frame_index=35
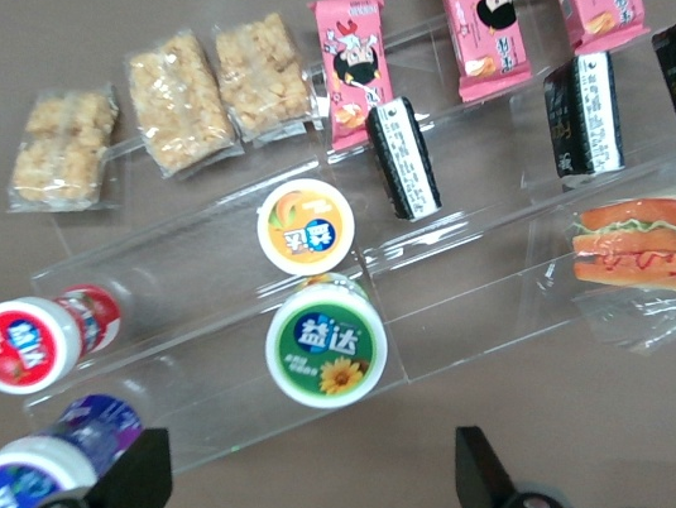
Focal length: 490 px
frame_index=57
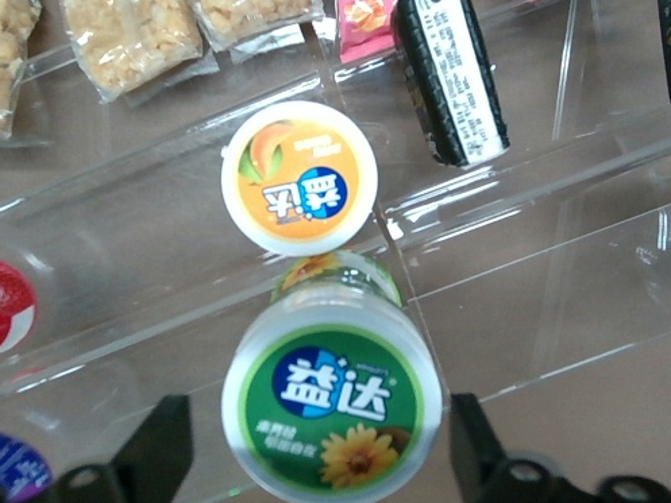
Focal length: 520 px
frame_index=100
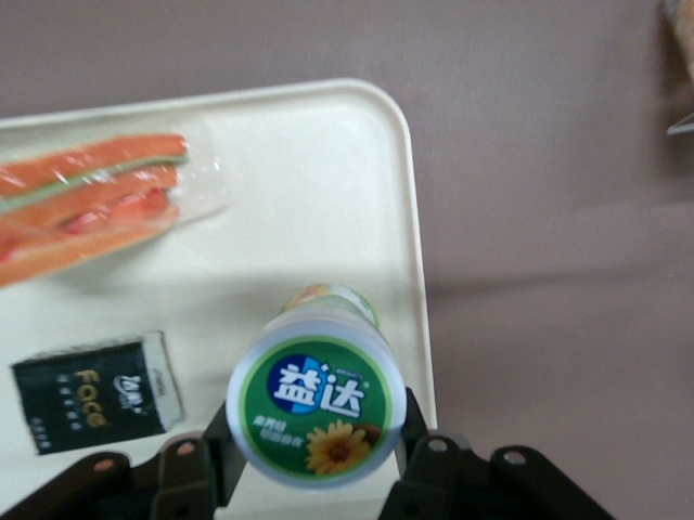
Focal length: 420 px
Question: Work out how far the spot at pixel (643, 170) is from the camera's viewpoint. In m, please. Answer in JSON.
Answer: {"estimate_m": 0.238}

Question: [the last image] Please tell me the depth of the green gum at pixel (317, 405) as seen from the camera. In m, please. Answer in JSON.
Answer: {"estimate_m": 0.124}

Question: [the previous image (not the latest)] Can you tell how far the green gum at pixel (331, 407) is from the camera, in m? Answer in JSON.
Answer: {"estimate_m": 0.129}

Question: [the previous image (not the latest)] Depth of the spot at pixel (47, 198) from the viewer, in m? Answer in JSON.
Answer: {"estimate_m": 0.353}

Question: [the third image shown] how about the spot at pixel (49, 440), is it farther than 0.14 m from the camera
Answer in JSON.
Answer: {"estimate": true}

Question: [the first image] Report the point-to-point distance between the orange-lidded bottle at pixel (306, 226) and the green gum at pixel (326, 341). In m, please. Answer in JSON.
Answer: {"estimate_m": 0.081}

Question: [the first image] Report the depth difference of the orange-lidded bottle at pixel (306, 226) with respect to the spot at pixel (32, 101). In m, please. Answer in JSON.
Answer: {"estimate_m": -0.162}

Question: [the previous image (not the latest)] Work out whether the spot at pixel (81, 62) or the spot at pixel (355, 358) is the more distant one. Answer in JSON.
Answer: {"estimate": "spot at pixel (81, 62)"}

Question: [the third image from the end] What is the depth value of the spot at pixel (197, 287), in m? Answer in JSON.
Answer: {"estimate_m": 0.448}

